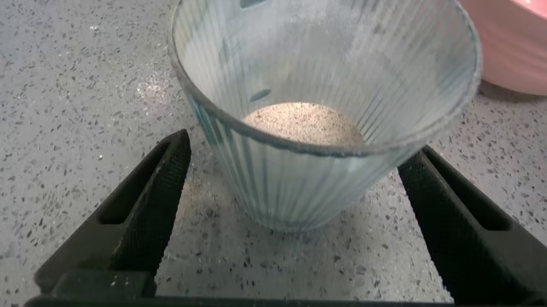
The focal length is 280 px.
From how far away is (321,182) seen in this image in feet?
0.24

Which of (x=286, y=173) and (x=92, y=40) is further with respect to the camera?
(x=92, y=40)

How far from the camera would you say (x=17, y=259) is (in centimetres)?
14.3

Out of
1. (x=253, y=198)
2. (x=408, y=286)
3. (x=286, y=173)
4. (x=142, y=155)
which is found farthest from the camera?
(x=142, y=155)

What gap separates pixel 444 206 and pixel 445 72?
4.2 cm

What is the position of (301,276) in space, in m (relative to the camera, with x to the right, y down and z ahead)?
(0.017, 0.065, 0.143)

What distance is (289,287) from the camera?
0.14m

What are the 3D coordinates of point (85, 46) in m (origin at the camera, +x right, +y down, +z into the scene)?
(-0.147, -0.086, 0.220)

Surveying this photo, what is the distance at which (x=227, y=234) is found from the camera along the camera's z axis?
15.3cm

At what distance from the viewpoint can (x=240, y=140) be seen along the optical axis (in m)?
0.06

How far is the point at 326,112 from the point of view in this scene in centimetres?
18.8

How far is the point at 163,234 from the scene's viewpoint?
9.4 cm

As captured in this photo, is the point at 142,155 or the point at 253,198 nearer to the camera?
the point at 253,198

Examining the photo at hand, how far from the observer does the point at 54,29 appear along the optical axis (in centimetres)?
22.9

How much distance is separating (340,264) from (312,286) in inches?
0.74

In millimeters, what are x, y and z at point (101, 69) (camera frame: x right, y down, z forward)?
(-127, -63, 209)

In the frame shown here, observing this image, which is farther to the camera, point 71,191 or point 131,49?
point 131,49

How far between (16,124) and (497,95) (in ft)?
1.12

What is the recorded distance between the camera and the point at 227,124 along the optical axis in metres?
0.06

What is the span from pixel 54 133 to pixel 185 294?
0.14 m

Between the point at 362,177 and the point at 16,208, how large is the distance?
0.19 meters

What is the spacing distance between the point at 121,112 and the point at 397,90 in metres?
0.17

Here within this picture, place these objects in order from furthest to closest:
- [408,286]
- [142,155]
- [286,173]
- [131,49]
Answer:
[131,49]
[142,155]
[408,286]
[286,173]
